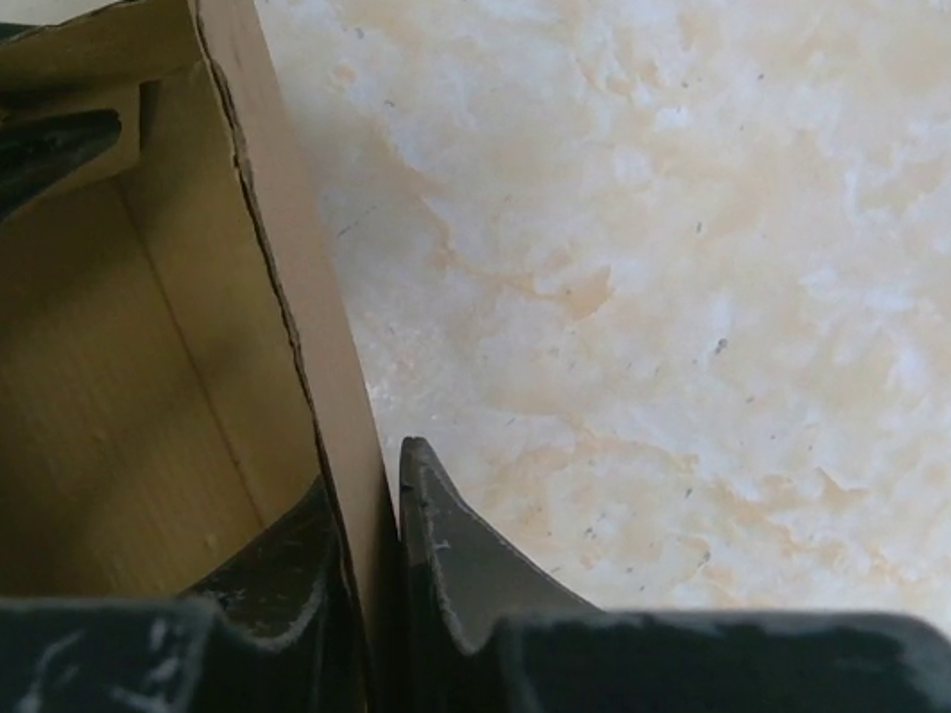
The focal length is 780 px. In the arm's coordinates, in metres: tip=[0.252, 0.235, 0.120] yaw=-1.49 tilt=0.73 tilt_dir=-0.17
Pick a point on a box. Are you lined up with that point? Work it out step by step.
Box: at (104, 409)
Spot straight below the gripper: (323, 354)
Offset right in the picture ≈ -0.066 m
Offset up in the picture ≈ -0.012 m
Picture right, in the arm's axes = (cos(yaw), sin(yaw)) = (cos(-1.49), sin(-1.49)) = (0.081, -0.997)
Picture up, in the arm's axes = (-sin(yaw), cos(yaw)) = (0.997, 0.081)
Move = offset right · picture right + offset up · picture up = -0.066 · (0.081, -0.997) + (-0.012) · (0.997, 0.081) = (-0.017, 0.065) m
Goal = tip + move = (0.252, 0.235) + (-0.017, 0.065) = (0.235, 0.300) m
Distance to move = √((-0.017)² + 0.065²) = 0.067 m
Lined up (within 0.02 m)? 0.067 ≥ 0.02, so no
